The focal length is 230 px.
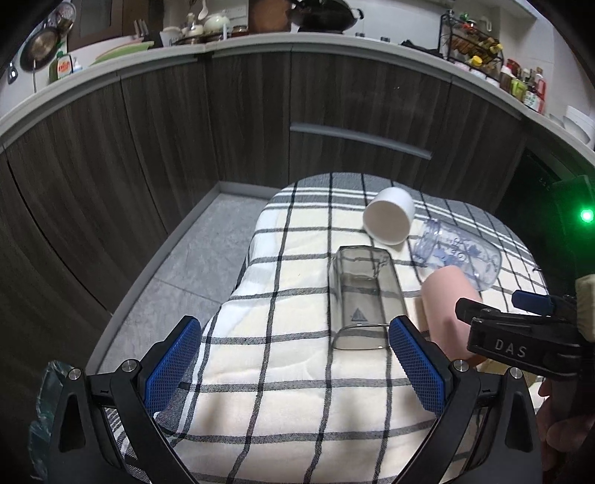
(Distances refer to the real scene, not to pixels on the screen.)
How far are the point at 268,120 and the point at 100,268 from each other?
0.84m

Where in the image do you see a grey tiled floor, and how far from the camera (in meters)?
(193, 268), 0.870 meters

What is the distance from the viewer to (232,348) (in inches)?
7.98

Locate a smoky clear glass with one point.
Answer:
[363,298]

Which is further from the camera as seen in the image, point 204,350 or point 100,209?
point 100,209

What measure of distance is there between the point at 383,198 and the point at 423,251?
87 mm

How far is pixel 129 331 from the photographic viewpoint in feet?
2.14

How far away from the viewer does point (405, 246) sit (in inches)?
12.07

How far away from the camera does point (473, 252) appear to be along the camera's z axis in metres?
0.22

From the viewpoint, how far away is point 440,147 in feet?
2.31

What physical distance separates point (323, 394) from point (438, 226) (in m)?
0.23

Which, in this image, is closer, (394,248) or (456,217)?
(394,248)

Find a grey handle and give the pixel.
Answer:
(361, 140)

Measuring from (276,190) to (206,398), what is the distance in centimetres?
103.6

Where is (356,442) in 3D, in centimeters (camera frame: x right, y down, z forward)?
(5.3, 16.5, 14.2)

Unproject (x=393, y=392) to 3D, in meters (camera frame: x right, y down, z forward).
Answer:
(0.094, 0.133, 0.175)

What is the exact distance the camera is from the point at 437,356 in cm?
6.9

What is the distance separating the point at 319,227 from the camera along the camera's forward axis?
325 millimetres

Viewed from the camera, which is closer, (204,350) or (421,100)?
(204,350)

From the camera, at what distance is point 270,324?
0.733 feet
